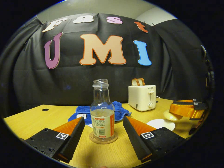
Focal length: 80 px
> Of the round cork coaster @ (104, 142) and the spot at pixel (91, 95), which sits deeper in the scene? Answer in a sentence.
It would be the spot at pixel (91, 95).
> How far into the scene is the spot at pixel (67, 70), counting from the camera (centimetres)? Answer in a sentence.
The camera is 44.8 centimetres from the spot at pixel (67, 70).
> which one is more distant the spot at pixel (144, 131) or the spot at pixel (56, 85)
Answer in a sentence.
My answer is the spot at pixel (56, 85).
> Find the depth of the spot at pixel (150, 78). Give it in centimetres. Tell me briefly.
Roughly 58.9 centimetres from the viewpoint.
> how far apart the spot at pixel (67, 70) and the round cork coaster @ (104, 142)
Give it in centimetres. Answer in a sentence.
That's roughly 51.6 centimetres.
